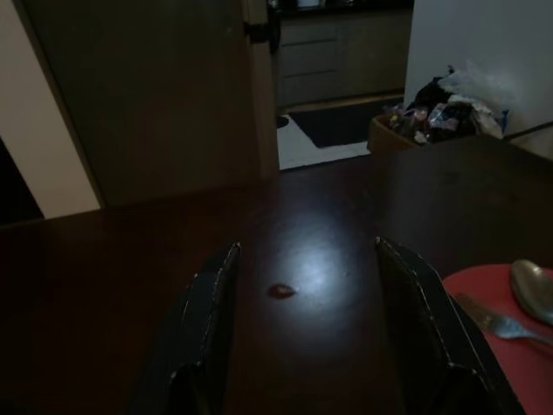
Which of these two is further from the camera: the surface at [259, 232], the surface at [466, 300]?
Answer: The surface at [259, 232]
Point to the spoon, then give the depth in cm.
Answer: [532, 291], 31.5 cm
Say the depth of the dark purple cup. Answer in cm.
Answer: Not in the image
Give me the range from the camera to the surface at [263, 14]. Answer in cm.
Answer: 88.4 cm
